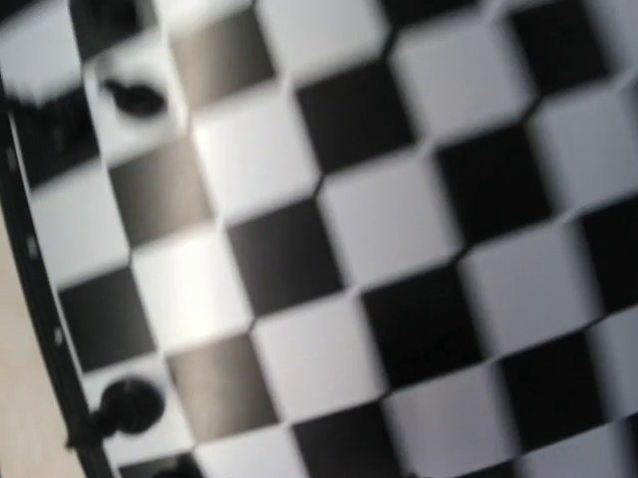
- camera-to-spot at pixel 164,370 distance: 15.5cm
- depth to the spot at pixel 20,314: 18.2cm
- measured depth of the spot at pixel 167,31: 15.3cm
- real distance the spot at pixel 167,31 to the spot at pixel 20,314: 12.1cm
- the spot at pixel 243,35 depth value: 14.9cm
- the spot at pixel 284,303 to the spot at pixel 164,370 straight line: 4.5cm
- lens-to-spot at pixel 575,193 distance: 13.7cm
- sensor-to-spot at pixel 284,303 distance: 14.9cm
